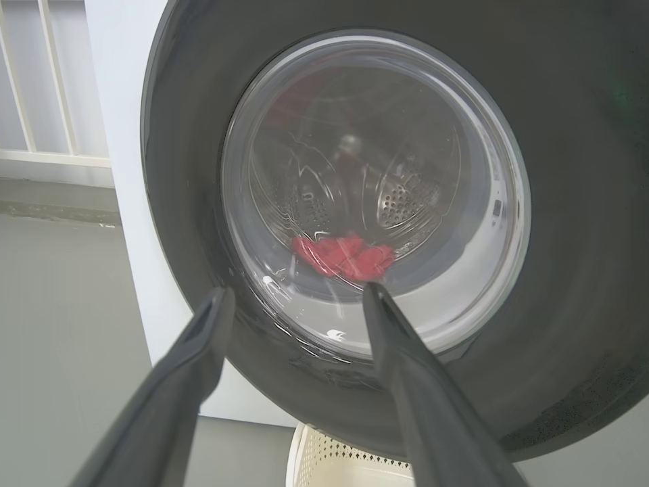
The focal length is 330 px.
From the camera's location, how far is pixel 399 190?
0.44m

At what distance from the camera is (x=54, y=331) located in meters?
0.78

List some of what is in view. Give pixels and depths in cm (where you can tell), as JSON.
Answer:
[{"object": "glass", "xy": [343, 257]}, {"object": "white railing", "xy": [13, 81], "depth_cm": 114.5}]

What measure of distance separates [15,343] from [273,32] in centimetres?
91.8

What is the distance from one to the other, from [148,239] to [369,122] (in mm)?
322

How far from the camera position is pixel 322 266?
498mm

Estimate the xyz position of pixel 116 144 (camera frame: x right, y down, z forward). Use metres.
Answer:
(-0.248, -0.119, 0.385)

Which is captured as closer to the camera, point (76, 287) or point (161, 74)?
point (161, 74)

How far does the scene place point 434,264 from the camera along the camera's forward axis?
45.2 cm

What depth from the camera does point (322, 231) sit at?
493mm

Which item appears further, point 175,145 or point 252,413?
point 252,413

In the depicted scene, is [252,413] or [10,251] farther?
[10,251]

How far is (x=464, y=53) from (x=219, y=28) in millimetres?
226

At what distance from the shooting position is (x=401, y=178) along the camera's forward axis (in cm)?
42.9

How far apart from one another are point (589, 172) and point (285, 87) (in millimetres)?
314

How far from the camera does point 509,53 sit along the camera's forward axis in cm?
29.9

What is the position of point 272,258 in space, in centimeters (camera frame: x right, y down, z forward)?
(-7.5, 2.3, 47.2)

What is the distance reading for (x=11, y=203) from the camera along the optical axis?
1.28 meters
